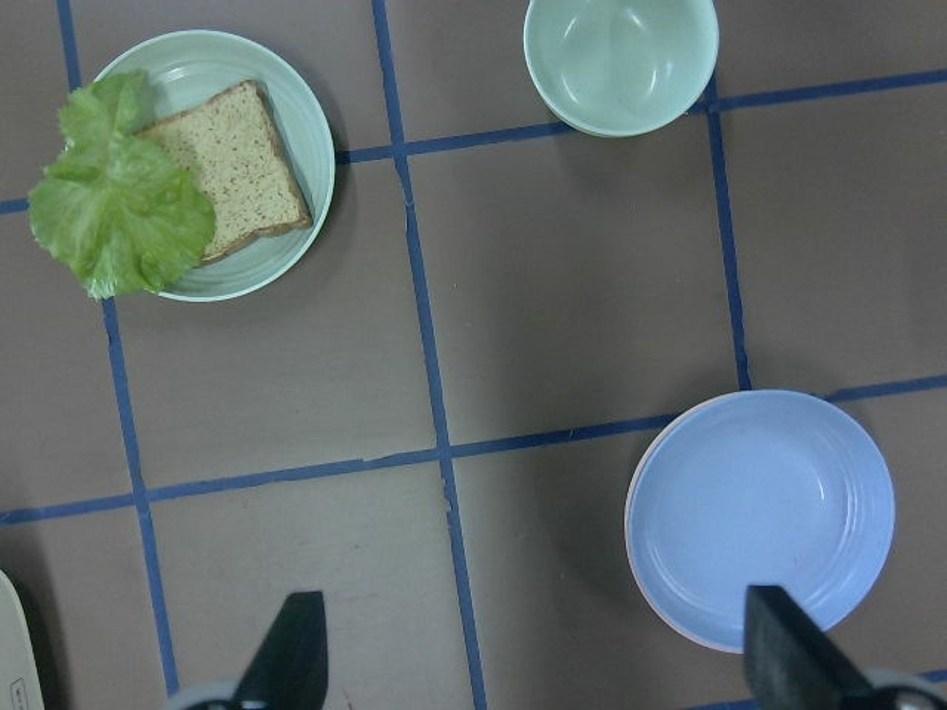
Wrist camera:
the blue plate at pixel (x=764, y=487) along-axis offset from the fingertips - 0.37 meters.
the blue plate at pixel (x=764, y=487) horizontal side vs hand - Right.
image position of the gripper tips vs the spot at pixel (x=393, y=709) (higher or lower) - Higher.
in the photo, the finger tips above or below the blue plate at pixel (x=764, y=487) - Below.
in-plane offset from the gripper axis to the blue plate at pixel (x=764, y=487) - Right 0.21 meters; down 0.09 meters.
